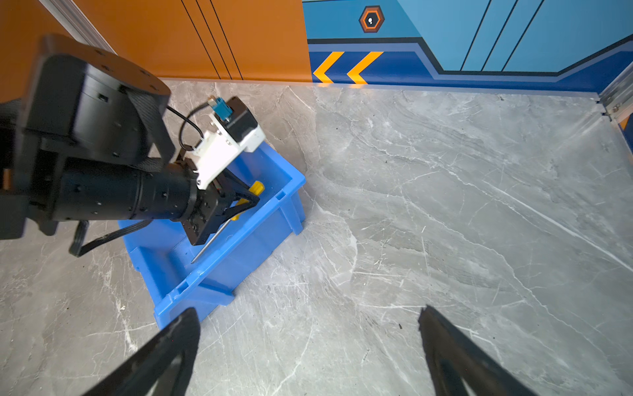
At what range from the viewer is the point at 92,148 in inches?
6.05

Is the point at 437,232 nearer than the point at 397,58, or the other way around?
the point at 437,232

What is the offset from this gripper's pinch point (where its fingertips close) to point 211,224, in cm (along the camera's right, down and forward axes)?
(-10.8, -1.6, 15.1)

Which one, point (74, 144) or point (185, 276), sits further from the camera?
point (185, 276)

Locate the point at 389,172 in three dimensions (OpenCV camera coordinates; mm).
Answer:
(138, -31, 383)

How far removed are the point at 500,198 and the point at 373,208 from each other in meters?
0.19

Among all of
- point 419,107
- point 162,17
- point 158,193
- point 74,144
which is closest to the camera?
point 74,144

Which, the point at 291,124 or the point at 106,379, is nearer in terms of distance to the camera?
the point at 106,379

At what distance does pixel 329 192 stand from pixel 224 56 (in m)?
0.46

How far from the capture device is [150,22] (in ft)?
1.81

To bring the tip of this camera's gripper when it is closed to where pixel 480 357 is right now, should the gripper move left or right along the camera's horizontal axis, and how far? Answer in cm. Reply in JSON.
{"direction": "right", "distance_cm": 5.1}

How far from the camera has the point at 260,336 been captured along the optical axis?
0.30m

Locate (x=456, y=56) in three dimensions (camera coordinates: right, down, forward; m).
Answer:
(0.289, -0.247, 0.435)

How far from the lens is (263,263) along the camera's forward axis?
0.34 m

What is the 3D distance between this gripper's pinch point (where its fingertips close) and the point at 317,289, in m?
0.23

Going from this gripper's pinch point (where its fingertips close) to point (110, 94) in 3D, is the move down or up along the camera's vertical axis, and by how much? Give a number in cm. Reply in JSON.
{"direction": "up", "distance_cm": 11.0}

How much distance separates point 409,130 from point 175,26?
597mm

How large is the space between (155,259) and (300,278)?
0.732ft

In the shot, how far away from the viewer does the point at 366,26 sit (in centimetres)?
43.5

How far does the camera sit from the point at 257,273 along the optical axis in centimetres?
33.5

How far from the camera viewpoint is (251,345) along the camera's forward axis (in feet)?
0.96

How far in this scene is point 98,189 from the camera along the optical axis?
0.575 ft

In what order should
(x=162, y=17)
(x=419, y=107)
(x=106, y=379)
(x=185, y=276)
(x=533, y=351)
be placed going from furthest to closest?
(x=162, y=17) → (x=419, y=107) → (x=185, y=276) → (x=533, y=351) → (x=106, y=379)

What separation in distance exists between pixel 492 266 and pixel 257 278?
12.71 inches

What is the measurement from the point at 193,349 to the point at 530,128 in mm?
543

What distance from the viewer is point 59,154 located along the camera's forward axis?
0.15m

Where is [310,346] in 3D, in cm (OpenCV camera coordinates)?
(0.1, 18.4, 28.1)
